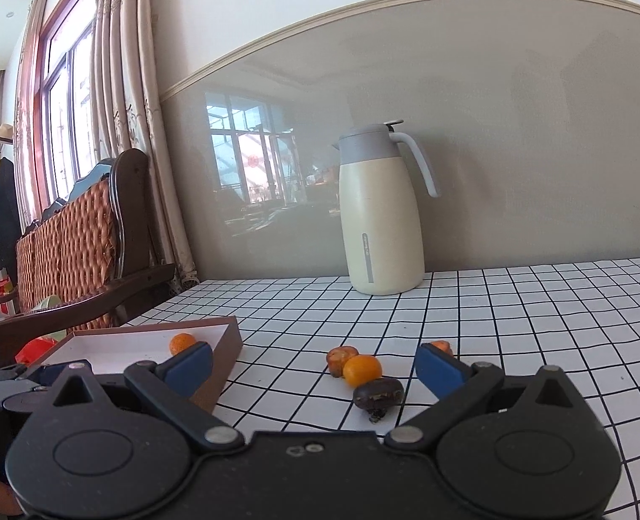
How far off is the spot at pixel 352,101 from whoever took this picture?
A: 0.562 m
B: 0.265 m
-> A: 0.562 m
Can you tell how far the spot at pixel 527,258 is from the camera?
A: 0.268 m
B: 0.500 m
-> B: 0.500 m
Say whether the spot at pixel 559,126 sits closer to the lens than the spot at pixel 189,133 does.
A: No
B: Yes
-> B: Yes
